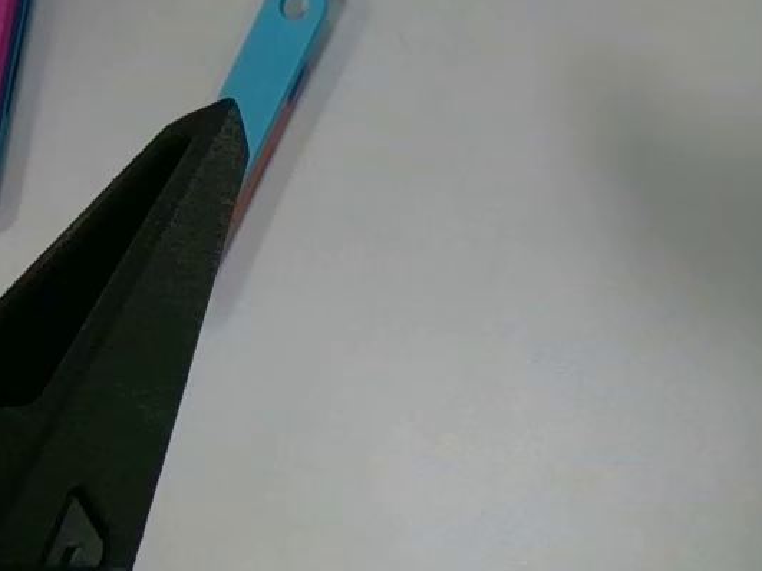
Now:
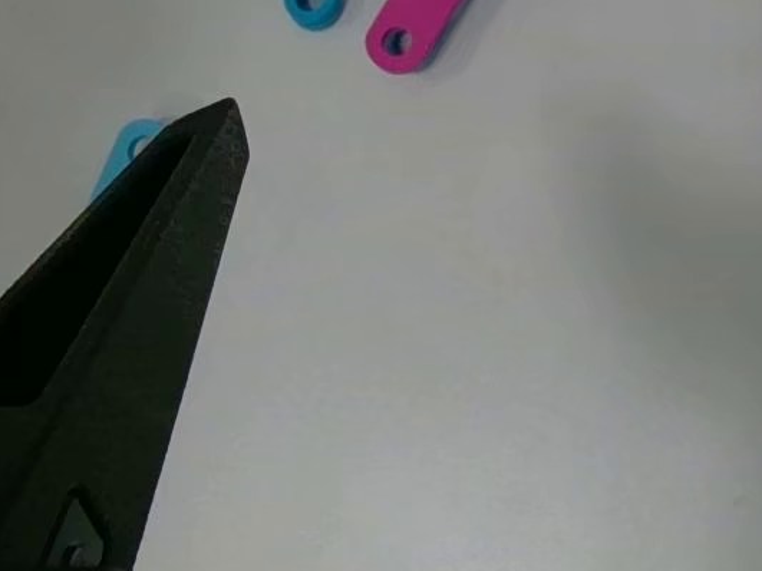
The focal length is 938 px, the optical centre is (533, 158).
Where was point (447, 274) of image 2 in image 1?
[593, 145]
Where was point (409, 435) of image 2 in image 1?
[549, 296]
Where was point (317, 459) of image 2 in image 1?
[458, 314]
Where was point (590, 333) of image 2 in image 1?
[733, 210]
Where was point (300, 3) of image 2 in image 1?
out of view
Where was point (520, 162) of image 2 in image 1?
[671, 40]
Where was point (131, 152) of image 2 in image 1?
[282, 7]
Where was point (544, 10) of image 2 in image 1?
out of view
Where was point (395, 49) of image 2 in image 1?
out of view
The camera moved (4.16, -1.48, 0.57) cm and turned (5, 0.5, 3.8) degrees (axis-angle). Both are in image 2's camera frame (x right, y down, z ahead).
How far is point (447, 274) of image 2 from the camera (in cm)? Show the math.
Match in image 1: (593, 145)
Lens distortion: small
Corrected for the turn = (593, 145) rotated by (-5, -0.5, -3.8) degrees = (587, 223)
Parallax in x = 587 − 447 = 140 px
Pixels from centre = 587 − 533 = 54 px
Depth = (focal length × move right − pixels from centre × move ahead) ÷ parallax = (938 × 4.16 − 54 × 0.57) ÷ 140 = (3902.08 − 30.78) ÷ 140 = 3871.3 ÷ 140 = 27.7 cm
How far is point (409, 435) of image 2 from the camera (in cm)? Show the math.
Match in image 1: (549, 296)
Lens distortion: small
Corrected for the turn = (549, 296) rotated by (-5, -0.5, -3.8) degrees = (553, 380)
Parallax in x = 553 − 409 = 144 px
Pixels from centre = 553 − 533 = 20 px
Depth = (focal length × move right − pixels from centre × move ahead) ÷ parallax = (938 × 4.16 − 20 × 0.57) ÷ 144 = (3902.08 − 11.4) ÷ 144 = 3890.68 ÷ 144 = 27.0 cm
